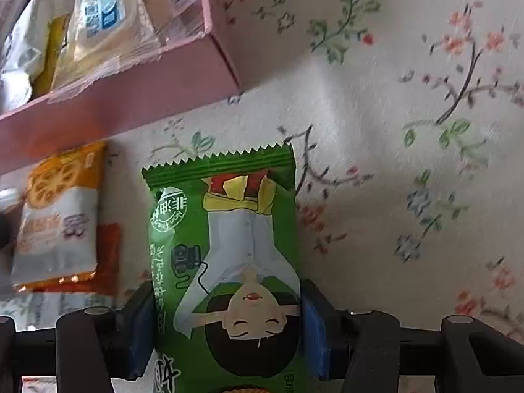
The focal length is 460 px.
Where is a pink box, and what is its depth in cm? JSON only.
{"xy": [194, 71], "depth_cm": 18.2}
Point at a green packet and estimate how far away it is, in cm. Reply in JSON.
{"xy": [222, 225], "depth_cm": 11.7}
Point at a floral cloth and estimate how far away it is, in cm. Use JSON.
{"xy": [497, 108], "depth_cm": 15.8}
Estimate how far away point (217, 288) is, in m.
0.113
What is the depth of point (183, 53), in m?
0.170
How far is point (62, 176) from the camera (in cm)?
20.3
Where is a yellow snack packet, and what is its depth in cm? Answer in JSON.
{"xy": [57, 236], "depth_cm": 18.5}
